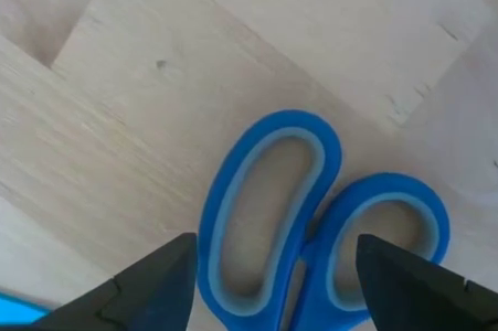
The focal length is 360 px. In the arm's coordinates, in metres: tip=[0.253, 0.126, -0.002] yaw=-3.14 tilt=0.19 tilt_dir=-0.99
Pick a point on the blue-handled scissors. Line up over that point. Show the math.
Blue-handled scissors: at (307, 248)
Spot straight below the gripper: (286, 240)
Error right in the picture ~ 0.007 m
Error up in the picture ~ -0.003 m
Picture right, in the arm's axes = (cos(yaw), sin(yaw)) = (cos(-3.14), sin(-3.14)) = (-1.000, -0.002)
Picture up, in the arm's axes = (-sin(yaw), cos(yaw)) = (0.002, -1.000)
Move = error right * picture right + error up * picture up = 0.007 * (-1.000, -0.002) + (-0.003) * (0.002, -1.000) = (-0.007, 0.003) m
New position = tip + move = (0.253, 0.126) + (-0.007, 0.003) = (0.246, 0.129) m
Length of the move = sqrt((-0.007)**2 + 0.003**2) = 0.008 m
Lined up before the move (within 0.02 m)? 0.008 < 0.02, so yes
